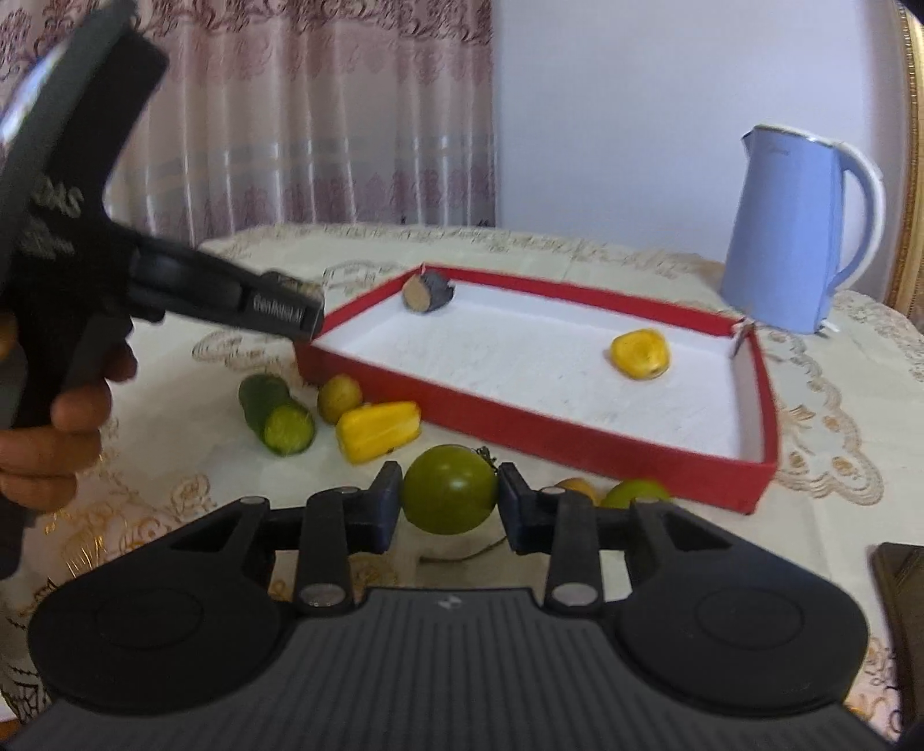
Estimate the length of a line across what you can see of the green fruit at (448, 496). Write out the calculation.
Physical size ≈ 2.7 cm
Opposite edges: (445, 534), (454, 445)
Apparent size = √((454 - 445)² + (534 - 445)²) = 89 px
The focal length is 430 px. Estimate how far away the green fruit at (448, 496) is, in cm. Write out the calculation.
Depth = focal length × physical size / apparent size = 430 × 2.7 / 89 = 13.0 cm
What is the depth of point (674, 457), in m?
0.182
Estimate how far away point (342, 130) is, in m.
0.965
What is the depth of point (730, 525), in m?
0.174
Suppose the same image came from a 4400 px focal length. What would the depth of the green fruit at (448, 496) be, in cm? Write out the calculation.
Depth = focal length × physical size / apparent size = 4400 × 2.7 / 89 = 133.5 cm
